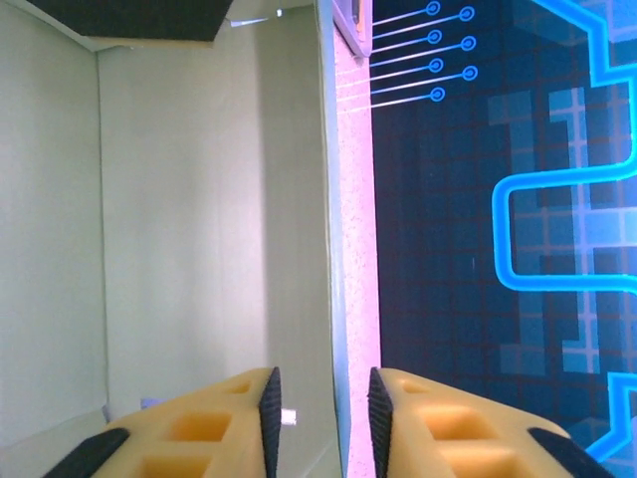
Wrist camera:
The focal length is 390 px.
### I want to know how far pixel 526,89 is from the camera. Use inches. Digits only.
17.4

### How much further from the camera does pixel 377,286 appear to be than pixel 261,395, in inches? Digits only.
16.8

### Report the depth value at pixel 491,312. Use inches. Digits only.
17.9

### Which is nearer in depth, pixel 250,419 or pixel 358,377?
pixel 250,419

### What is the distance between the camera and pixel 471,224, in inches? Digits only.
18.3

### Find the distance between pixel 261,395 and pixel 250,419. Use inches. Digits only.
0.3

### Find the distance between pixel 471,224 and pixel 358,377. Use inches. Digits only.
8.7

